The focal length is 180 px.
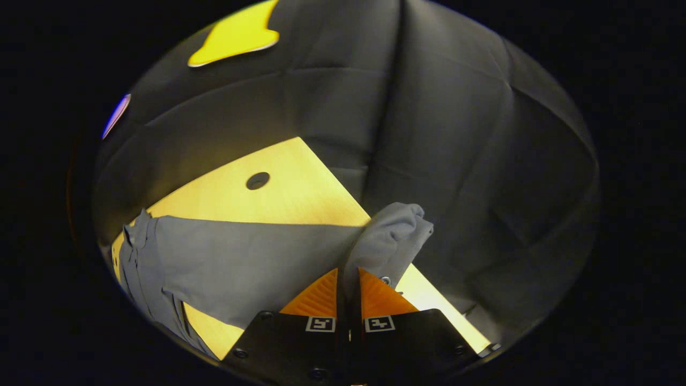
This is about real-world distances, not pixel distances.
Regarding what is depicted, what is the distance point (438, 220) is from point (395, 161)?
0.26 metres

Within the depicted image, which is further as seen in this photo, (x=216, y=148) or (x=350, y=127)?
(x=350, y=127)

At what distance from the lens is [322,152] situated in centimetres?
53.1

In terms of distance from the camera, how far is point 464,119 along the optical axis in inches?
11.48

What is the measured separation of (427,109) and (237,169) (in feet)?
1.61

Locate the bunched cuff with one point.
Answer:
[394,236]

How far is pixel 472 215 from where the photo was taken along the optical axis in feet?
1.35

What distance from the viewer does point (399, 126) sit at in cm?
38.0

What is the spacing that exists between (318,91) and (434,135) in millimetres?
322

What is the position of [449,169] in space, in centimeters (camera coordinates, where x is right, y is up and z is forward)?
(27.9, 8.3, 38.7)

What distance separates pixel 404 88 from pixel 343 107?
185 mm

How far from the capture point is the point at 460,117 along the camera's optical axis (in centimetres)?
29.2

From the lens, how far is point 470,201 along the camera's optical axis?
1.311ft

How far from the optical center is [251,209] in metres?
0.27

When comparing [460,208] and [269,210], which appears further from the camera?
[460,208]

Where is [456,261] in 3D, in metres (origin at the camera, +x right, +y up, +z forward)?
(0.396, -0.255, 0.469)

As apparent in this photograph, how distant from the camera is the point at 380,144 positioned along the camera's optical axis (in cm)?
44.6
